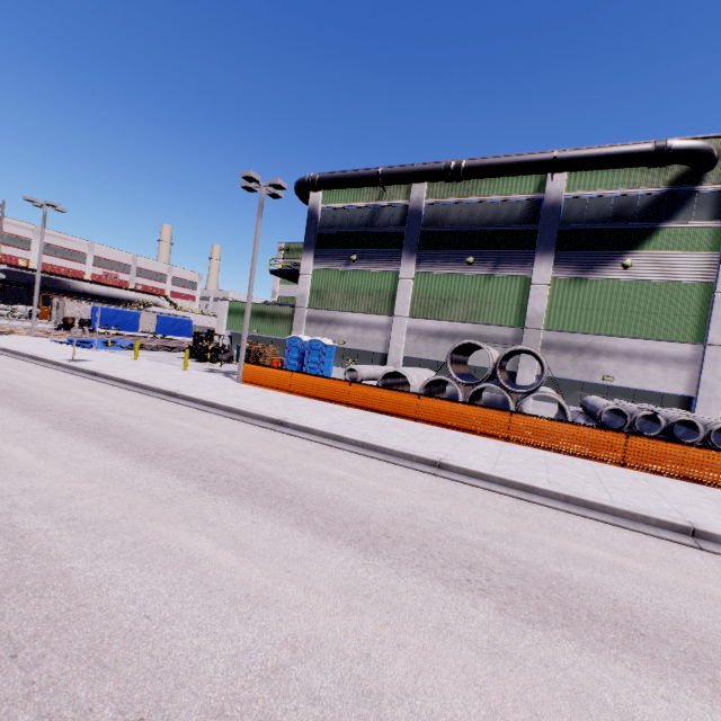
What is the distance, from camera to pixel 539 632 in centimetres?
399

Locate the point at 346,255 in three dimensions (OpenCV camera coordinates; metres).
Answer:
(-1.01, -7.57, 25.92)

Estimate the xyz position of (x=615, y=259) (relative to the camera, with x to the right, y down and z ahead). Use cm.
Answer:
(1347, -532, 1903)

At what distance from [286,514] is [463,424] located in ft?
28.9

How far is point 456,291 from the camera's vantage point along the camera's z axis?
22.5 metres

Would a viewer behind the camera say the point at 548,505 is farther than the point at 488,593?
Yes

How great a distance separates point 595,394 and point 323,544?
19394 millimetres

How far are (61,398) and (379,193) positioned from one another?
21.5 meters

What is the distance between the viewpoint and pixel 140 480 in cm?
636

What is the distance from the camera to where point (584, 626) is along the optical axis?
4176mm

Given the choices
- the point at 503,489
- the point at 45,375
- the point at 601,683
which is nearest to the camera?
the point at 601,683

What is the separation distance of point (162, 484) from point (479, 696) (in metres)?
5.55

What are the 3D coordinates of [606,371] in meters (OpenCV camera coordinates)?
(13.03, 0.57, 19.08)

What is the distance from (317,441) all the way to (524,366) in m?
14.9

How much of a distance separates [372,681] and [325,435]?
7548 millimetres

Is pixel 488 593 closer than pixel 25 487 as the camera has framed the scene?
Yes

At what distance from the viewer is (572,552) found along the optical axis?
590 cm

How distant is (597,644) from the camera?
3924 mm

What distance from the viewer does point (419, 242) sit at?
77.5ft

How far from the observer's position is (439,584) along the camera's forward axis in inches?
181

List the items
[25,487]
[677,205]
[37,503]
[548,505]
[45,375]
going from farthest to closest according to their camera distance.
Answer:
1. [677,205]
2. [45,375]
3. [548,505]
4. [25,487]
5. [37,503]

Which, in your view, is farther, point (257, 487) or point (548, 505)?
point (548, 505)

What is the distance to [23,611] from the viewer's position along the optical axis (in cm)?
336
